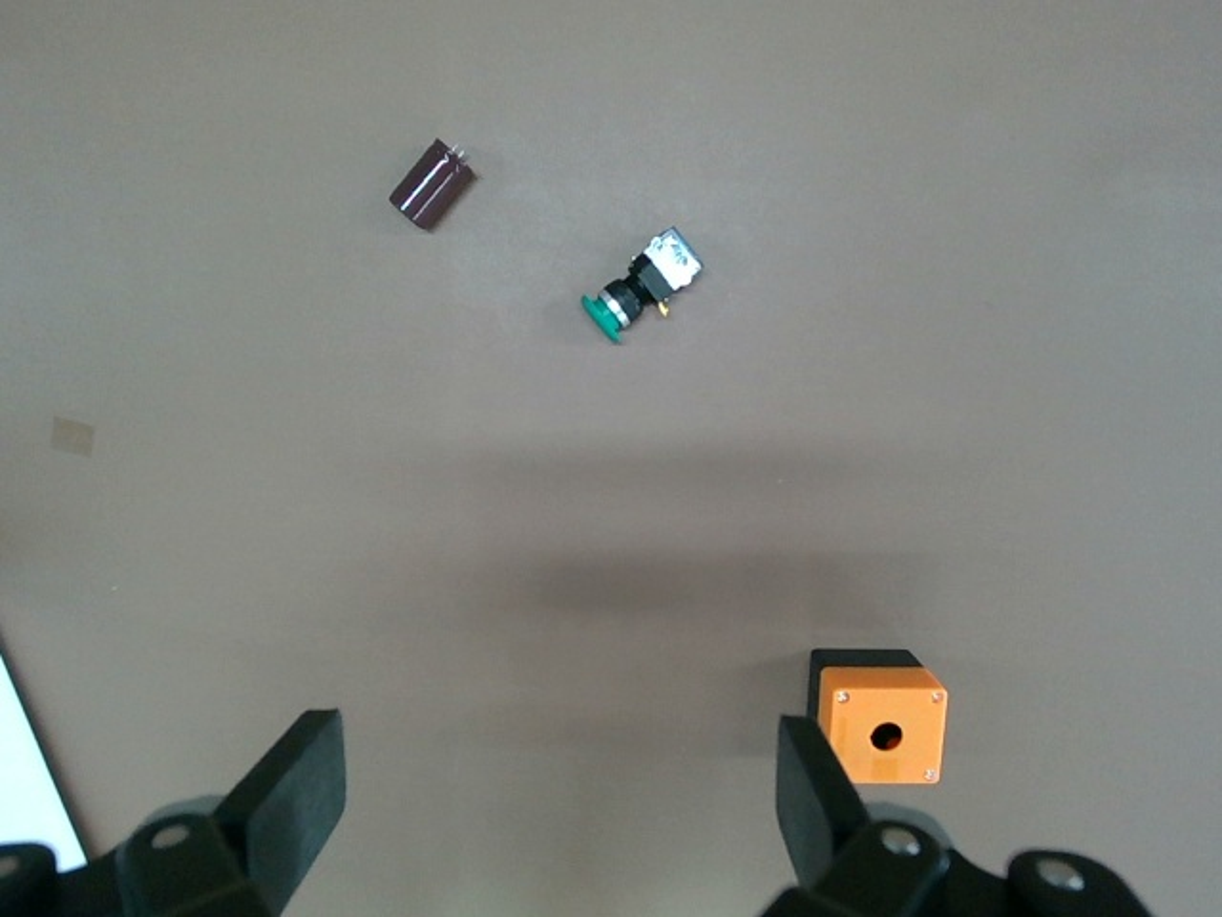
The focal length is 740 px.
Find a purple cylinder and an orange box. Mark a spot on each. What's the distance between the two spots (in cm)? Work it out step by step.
Purple cylinder: pixel (434, 182), depth ~ 47.2 cm
Orange box: pixel (881, 711), depth ~ 49.9 cm
Gap across the image ~ 45.8 cm
Depth gap = 49.9 - 47.2 = 2.7 cm
Total distance = sqrt(gap across the image**2 + depth gap**2) = sqrt(45.8**2 + 2.7**2) = 45.9 cm
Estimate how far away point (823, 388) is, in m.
0.52
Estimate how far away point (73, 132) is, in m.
0.49
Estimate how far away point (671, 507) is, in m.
0.54
